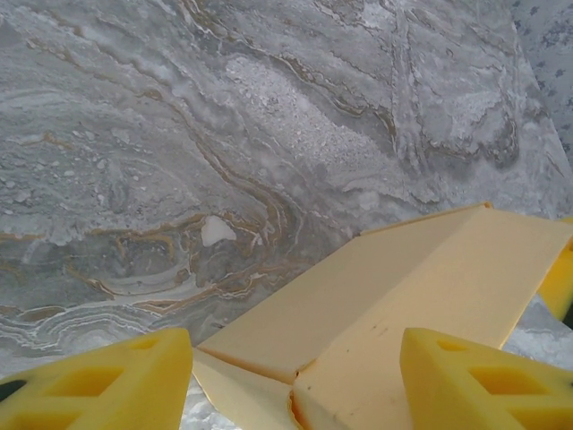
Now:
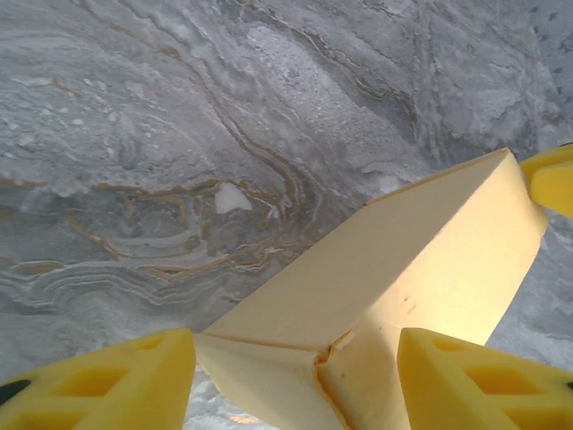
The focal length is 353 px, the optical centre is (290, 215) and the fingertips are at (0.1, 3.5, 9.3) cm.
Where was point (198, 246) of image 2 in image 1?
[187, 279]
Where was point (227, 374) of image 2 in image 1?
[219, 390]
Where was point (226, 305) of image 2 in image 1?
[215, 330]
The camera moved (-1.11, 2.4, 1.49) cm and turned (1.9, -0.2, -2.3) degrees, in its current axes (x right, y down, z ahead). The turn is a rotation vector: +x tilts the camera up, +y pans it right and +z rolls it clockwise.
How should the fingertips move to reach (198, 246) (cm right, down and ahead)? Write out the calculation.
Same point in image 1: (187, 279)
Lens distortion: small
Corrected for the turn = (187, 279) rotated by (-1.9, 0.2, 2.3) degrees = (185, 287)
Disparity in y = 287 − 246 = 41 px
Pixels from centre = 287 − 215 = 72 px
Depth = (focal length × move down − pixels from centre × move ahead) / disparity = (353 × 2.4 − 72 × 1.49) / 41 = (847.2 − 107.28) / 41 = 739.92 / 41 = 18.0 cm
Right of the camera = (x − centre x) × depth / focal length = (198 − 290) × 18.0 / 353 = -4.7 cm
Down from the camera = (y − centre y) × depth / focal length = (246 − 215) × 18.0 / 353 = 1.6 cm
From the fingertips = (right, down, depth) − fingertips = (-4.7, 1.6, 18.0) − (0.1, 3.5, 9.3) = (-4.8, -1.9, 8.7) cm
Would closing now pinch that exact spot? no
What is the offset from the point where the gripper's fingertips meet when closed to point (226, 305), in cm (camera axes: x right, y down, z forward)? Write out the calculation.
Same point in image 1: (215, 330)
Lens distortion: small
Corrected for the turn = (215, 330) rotated by (-1.9, 0.2, 2.3) degrees = (211, 340)
Disparity in y = 340 − 305 = 35 px
Pixels from centre = 340 − 215 = 125 px
Depth = (focal length × move down − pixels from centre × move ahead) / disparity = (353 × 2.4 − 125 × 1.49) / 35 = (847.2 − 186.25) / 35 = 660.95 / 35 = 18.9 cm
Right of the camera = (x − centre x) × depth / focal length = (226 − 290) × 18.9 / 353 = -3.4 cm
Down from the camera = (y − centre y) × depth / focal length = (305 − 215) × 18.9 / 353 = 4.8 cm
From the fingertips = (right, down, depth) − fingertips = (-3.4, 4.8, 18.9) − (0.1, 3.5, 9.3) = (-3.5, 1.3, 9.6) cm
Would closing now pinch that exact spot? no
